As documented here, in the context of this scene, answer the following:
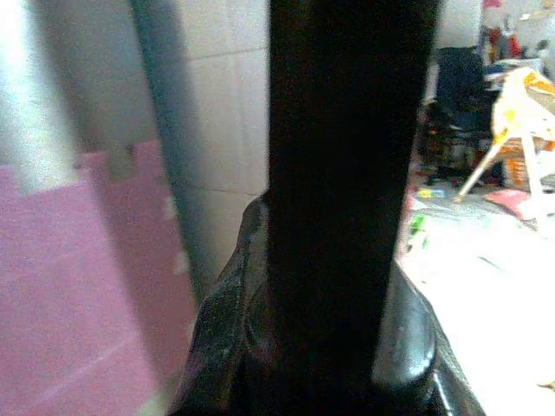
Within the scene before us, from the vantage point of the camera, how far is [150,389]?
0.585 m

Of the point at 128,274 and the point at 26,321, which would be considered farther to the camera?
the point at 128,274

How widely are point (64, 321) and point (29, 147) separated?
0.219 metres

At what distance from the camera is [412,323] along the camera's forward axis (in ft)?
0.203

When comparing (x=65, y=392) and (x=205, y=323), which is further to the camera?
(x=65, y=392)

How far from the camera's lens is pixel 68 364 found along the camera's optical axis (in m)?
0.459

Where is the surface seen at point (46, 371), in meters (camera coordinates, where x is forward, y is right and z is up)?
(0.434, -0.285, -0.202)

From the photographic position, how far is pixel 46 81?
0.416 metres

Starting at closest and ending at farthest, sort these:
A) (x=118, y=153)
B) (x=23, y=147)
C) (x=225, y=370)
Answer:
1. (x=225, y=370)
2. (x=23, y=147)
3. (x=118, y=153)

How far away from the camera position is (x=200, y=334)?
2.43 inches

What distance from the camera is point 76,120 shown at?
448mm

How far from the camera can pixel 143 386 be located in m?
0.571

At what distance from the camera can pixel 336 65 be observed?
0.048 meters

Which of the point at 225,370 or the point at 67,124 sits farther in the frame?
the point at 67,124

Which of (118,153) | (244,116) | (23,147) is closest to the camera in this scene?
(23,147)

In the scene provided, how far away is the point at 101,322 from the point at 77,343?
1.47 inches

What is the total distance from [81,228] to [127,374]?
9.66 inches

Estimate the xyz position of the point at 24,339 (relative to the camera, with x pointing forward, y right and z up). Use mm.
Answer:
(410, -295, -154)

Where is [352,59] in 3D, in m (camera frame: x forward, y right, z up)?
(0.047, 0.010, 0.020)

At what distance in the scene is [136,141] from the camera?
52.8cm

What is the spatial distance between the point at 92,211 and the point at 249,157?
26.4 centimetres

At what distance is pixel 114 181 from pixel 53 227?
10.1 centimetres

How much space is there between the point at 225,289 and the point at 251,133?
55.4cm
